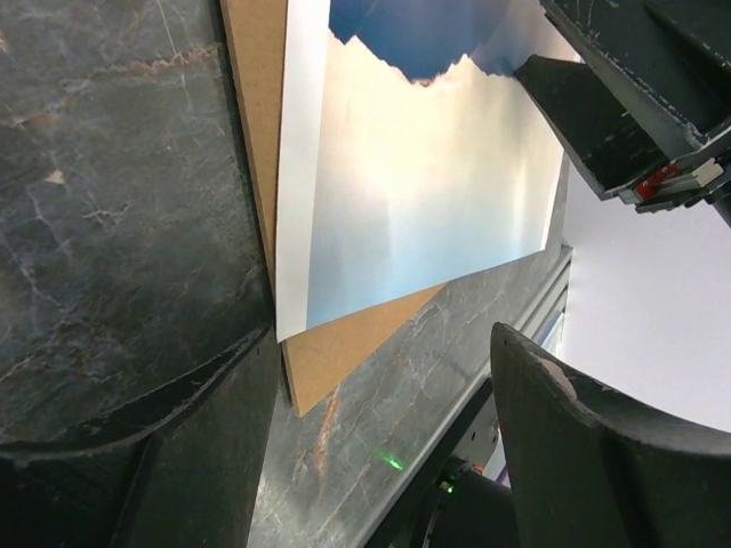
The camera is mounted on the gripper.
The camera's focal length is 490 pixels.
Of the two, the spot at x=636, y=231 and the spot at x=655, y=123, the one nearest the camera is the spot at x=655, y=123.
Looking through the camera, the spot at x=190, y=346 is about 13.1 centimeters away.
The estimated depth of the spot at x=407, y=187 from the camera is 19.9 centimeters.
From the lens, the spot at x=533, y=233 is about 36.1 centimeters away.
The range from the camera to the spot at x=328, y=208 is 16.2 centimeters.
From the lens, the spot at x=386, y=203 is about 19.0 centimeters away.
